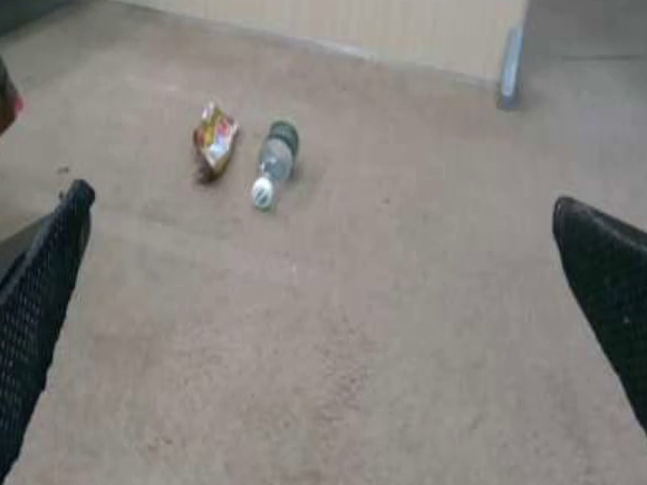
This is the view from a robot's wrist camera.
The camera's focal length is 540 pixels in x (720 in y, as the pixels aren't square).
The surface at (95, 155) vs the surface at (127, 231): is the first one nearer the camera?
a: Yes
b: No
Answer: b
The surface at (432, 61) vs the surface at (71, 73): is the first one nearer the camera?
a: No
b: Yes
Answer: a
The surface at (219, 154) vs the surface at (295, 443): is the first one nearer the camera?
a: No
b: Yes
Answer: a
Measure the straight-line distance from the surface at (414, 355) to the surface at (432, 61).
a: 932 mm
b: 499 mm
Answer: a
